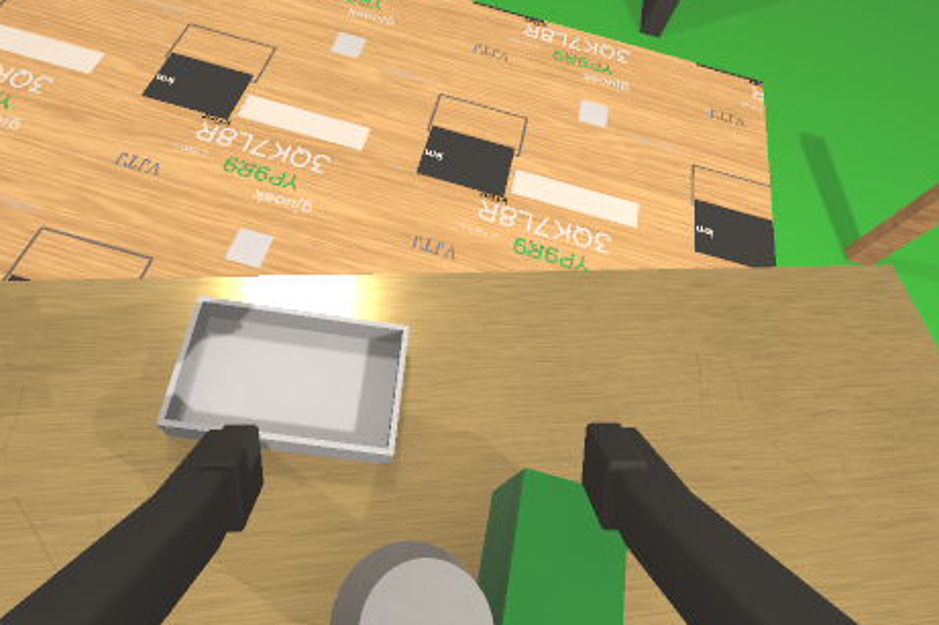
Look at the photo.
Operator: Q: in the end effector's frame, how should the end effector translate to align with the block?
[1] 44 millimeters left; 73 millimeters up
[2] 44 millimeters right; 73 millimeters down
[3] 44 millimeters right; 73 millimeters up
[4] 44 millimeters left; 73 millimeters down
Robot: [2]
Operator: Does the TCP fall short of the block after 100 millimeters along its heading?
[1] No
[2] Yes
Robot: [1]
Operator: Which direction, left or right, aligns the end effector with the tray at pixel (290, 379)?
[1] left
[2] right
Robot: [1]
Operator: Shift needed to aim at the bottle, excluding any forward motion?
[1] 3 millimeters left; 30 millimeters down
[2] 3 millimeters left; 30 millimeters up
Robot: [1]
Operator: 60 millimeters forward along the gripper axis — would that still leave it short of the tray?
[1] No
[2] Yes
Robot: [2]
